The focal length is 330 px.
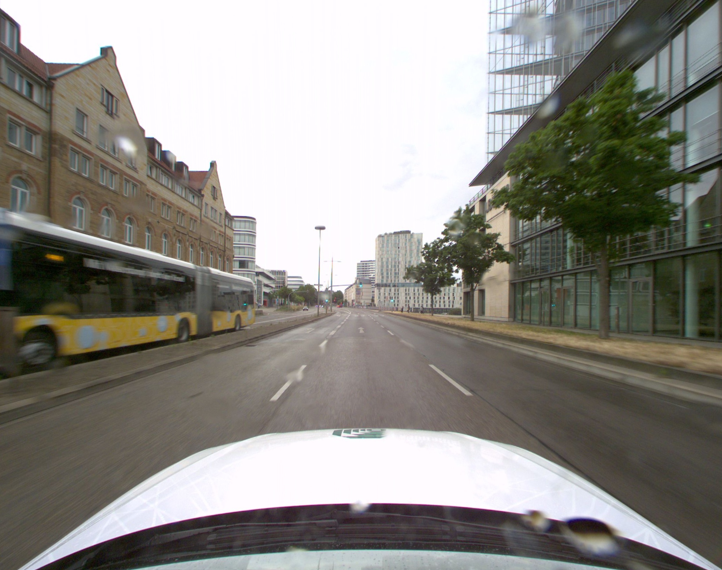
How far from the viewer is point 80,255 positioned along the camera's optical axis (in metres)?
8.03

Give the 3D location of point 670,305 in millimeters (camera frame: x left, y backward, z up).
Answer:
(-18809, -20297, -1281)

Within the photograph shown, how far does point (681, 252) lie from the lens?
15.7 m

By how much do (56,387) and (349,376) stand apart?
5.20 metres

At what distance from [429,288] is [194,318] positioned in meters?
33.3

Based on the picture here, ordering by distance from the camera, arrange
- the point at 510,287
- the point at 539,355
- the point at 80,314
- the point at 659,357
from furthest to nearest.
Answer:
the point at 510,287, the point at 539,355, the point at 80,314, the point at 659,357

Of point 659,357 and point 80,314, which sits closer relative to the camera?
point 659,357

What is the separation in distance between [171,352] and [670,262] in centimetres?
2270

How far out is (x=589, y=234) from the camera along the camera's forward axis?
1319 cm

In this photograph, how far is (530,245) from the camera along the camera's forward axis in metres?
29.5

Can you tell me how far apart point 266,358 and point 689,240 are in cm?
1939

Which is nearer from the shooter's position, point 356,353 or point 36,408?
point 36,408

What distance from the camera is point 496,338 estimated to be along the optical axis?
13.5 metres

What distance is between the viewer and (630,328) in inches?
729

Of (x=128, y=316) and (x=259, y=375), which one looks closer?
(x=259, y=375)

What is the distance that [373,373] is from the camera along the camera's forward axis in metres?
7.29

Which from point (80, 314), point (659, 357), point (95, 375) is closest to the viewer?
point (95, 375)

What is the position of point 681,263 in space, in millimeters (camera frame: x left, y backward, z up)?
(-14968, -15743, 978)

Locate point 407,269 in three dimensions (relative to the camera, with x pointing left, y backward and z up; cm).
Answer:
(-604, -4333, 187)

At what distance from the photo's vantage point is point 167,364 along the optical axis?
7673mm

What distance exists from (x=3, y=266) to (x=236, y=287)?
14.0 m

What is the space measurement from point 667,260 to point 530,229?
43.4ft

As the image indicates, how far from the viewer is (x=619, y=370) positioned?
6.66 m
